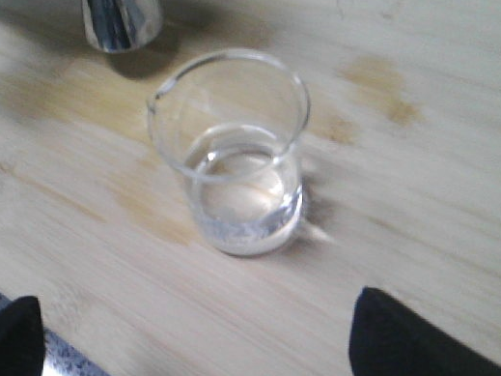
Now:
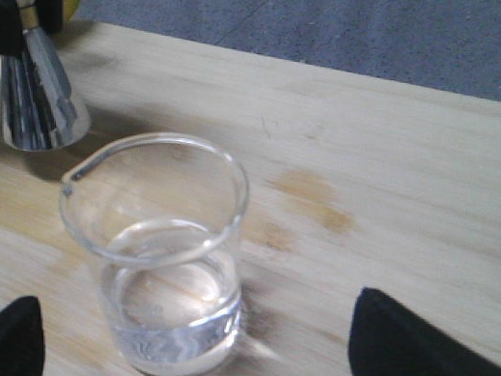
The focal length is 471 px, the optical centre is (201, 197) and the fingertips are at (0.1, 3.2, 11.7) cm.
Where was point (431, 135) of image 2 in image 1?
out of view
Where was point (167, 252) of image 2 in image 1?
[239, 153]
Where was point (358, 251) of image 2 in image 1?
[419, 144]
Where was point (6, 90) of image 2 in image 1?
out of view
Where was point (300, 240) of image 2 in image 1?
[363, 133]
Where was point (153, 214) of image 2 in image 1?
[226, 119]
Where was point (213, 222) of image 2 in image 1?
[280, 130]
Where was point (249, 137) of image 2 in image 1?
[321, 19]
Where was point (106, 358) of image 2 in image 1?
[192, 238]
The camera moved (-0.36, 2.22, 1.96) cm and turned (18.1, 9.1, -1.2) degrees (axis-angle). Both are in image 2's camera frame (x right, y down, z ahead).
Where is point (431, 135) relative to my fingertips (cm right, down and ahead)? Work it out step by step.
In image 1: out of view, so can't triangulate
Estimated depth ≈ 23.5 cm
Right of the camera = (x - centre x) · depth / focal length = (431 - 201) · 23.5 / 471 = 11.5 cm
Down from the camera = (y - centre y) · depth / focal length = (135 - 197) · 23.5 / 471 = -3.1 cm
From the fingertips = (right, down, depth) - fingertips = (11.5, -3.1, 23.5) - (0.1, 3.2, 11.7) = (11.4, -6.3, 11.8) cm
If I closed now, would that point be between the fingertips? no
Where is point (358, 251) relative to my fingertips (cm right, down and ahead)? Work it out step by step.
In image 1: (419, 144)
Lens distortion: small
Corrected for the turn = (419, 144) rotated by (-18.1, -9.1, 1.2) degrees = (335, 297)
Parallax in y = 297 - 251 = 46 px
Pixels from centre = 297 - 197 = 100 px
Depth = (focal length · move down - pixels from centre · move ahead) / parallax = (471 · 2.22 - 100 · 1.96) / 46 = (1045.62 - 196) / 46 = 849.62 / 46 = 18.5 cm
Right of the camera = (x - centre x) · depth / focal length = (358 - 201) · 18.5 / 471 = 6.2 cm
Down from the camera = (y - centre y) · depth / focal length = (251 - 197) · 18.5 / 471 = 2.1 cm
From the fingertips = (right, down, depth) - fingertips = (6.2, 2.1, 18.5) - (0.1, 3.2, 11.7) = (6.1, -1.1, 6.8) cm
If I closed now, would that point be between the fingertips? no
